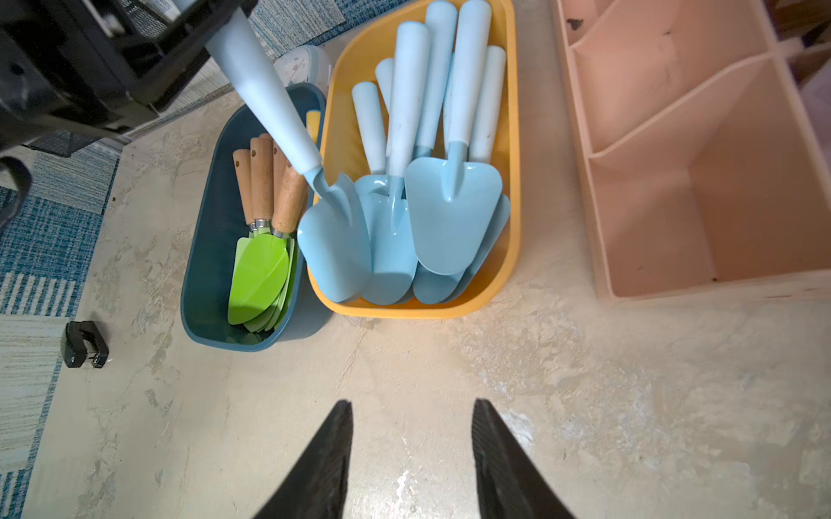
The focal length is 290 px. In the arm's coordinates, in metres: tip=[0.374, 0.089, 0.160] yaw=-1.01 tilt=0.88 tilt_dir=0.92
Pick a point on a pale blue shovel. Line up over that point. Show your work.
Pale blue shovel: at (454, 190)
Spot straight below the gripper: (488, 392)
Error right in the image ≈ -0.007 m
Error up in the image ≈ 0.140 m
Image right, in the arm's axes = (cos(yaw), sin(yaw)) = (cos(-1.01), sin(-1.01)) = (0.532, -0.847)
Image up, in the arm's axes = (-sin(yaw), cos(yaw)) = (0.847, 0.532)
Move = error right × image right + error up × image up = -0.007 × (0.532, -0.847) + 0.140 × (0.847, 0.532) = (0.115, 0.080) m
New position = tip + move = (0.374, 0.089) + (0.115, 0.080) = (0.489, 0.169) m
Length of the move = √(0.115² + 0.080²) = 0.140 m
Lined up before moving (within 0.02 m)? 0.140 ≥ 0.02, so no
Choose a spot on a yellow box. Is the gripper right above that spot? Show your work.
Yellow box: at (370, 47)
Spot straight below the gripper: (488, 392)
Error right in the image ≈ -0.075 m
Error up in the image ≈ 0.285 m
Image right, in the arm's axes = (cos(yaw), sin(yaw)) = (cos(-1.01), sin(-1.01)) = (0.532, -0.847)
Image up, in the arm's axes = (-sin(yaw), cos(yaw)) = (0.847, 0.532)
Move = error right × image right + error up × image up = -0.075 × (0.532, -0.847) + 0.285 × (0.847, 0.532) = (0.201, 0.215) m
New position = tip + move = (0.374, 0.089) + (0.201, 0.215) = (0.575, 0.304) m
Length of the move = √(0.201² + 0.215²) = 0.294 m
Lined up (within 0.02 m)? 0.294 ≥ 0.02, so no
